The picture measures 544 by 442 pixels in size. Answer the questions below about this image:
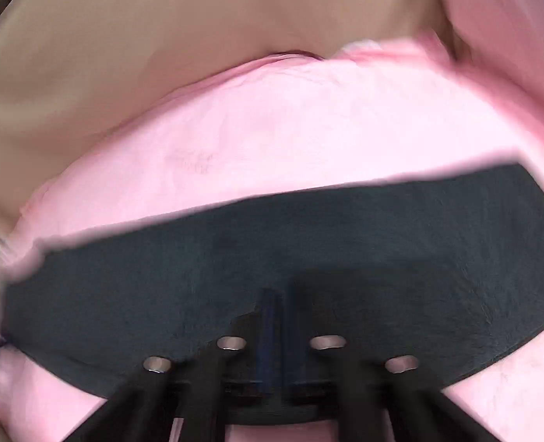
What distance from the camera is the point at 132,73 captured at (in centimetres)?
30.8

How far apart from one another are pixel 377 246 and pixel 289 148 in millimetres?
130

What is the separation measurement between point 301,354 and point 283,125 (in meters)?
0.239

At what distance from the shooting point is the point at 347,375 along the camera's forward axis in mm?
54

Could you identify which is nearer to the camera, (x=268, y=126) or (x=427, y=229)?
(x=427, y=229)

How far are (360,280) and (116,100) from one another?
486 mm

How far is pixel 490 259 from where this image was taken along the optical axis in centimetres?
9.9

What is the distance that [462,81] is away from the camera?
19.0 centimetres

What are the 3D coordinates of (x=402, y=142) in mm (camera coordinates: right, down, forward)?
(108, -68, 176)

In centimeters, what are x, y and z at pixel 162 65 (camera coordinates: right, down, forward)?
(-19.0, -27.0, 32.3)

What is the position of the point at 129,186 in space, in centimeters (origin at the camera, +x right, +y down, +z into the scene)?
(-23.2, -6.0, 34.3)

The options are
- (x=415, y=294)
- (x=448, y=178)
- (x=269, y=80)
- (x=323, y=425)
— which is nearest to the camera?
(x=323, y=425)

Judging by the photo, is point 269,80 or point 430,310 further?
point 269,80

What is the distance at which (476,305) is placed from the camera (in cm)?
9.1

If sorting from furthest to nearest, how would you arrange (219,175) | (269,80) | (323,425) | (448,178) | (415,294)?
(269,80) > (219,175) > (448,178) > (415,294) > (323,425)

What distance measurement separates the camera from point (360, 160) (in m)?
0.181

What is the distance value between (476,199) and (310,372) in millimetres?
157

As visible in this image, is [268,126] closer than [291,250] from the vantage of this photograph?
No

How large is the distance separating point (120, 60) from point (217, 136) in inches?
9.49

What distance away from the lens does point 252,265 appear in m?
0.156

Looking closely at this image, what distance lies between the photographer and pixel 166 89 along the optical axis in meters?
0.382

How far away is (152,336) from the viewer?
0.145 meters

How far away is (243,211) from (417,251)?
129 mm
